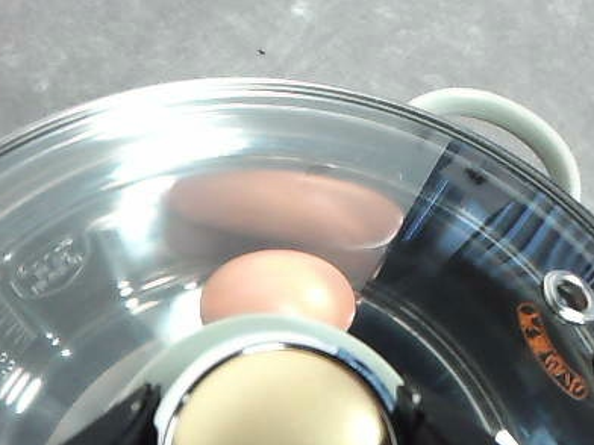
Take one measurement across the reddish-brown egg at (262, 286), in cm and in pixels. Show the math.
Physical size ≈ 5.0 cm
Opposite edges: (204, 284), (354, 291)
Size in the image = √((354 - 204)² + (291 - 284)²) = 150 px
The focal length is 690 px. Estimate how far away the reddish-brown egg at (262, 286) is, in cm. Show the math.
Distance from the camera = focal length × physical size / size in the image = 690 × 5.0 / 150 = 23.0 cm
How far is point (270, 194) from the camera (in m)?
0.23
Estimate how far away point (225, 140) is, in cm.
21.9
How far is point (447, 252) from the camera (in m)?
0.23
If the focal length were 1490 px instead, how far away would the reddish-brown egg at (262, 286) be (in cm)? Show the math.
Distance from the camera = focal length × physical size / size in the image = 1490 × 5.0 / 150 = 49.7 cm
